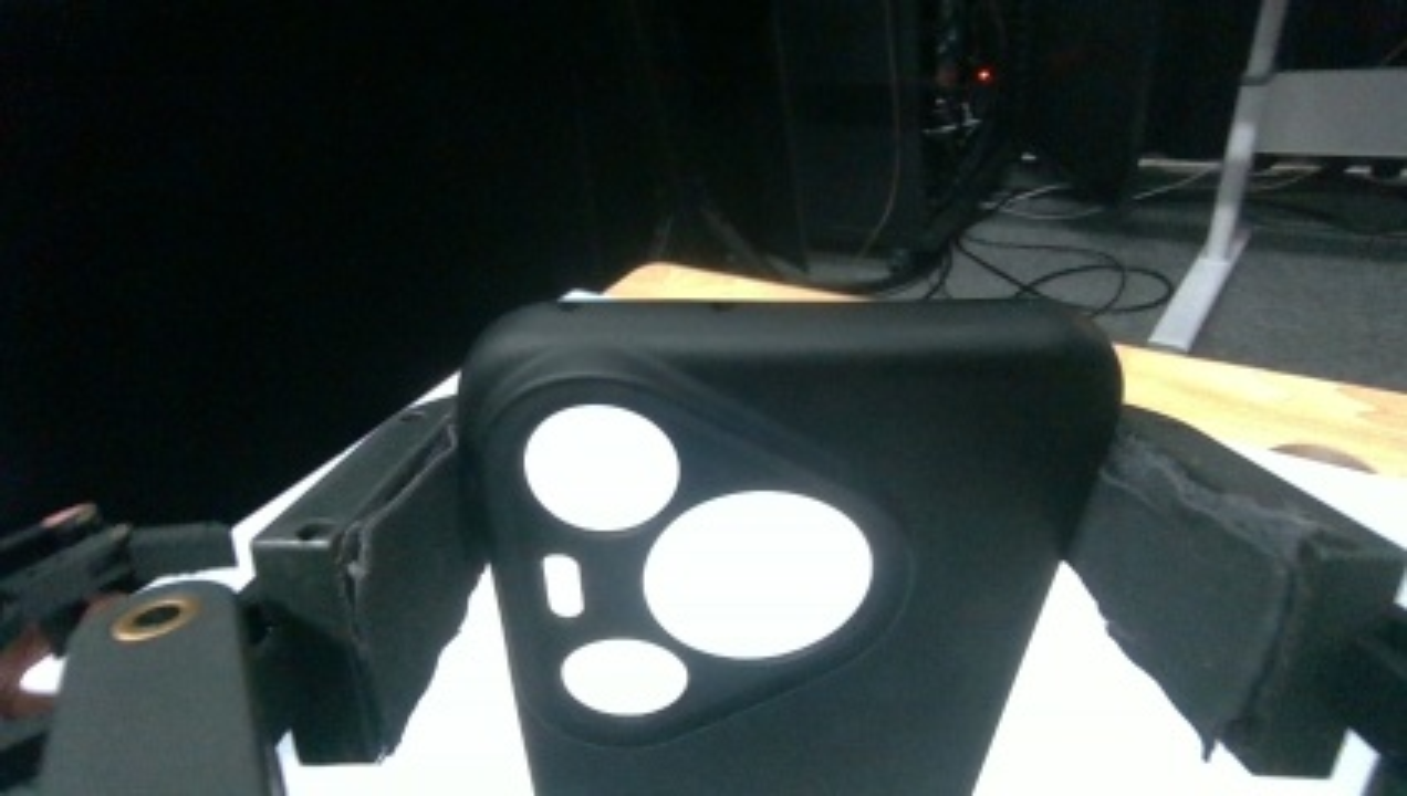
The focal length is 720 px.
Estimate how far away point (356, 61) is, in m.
1.017
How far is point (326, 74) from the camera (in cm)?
98.3
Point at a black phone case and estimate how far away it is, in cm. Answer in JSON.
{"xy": [781, 565], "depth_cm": 8.8}
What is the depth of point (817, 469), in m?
0.083
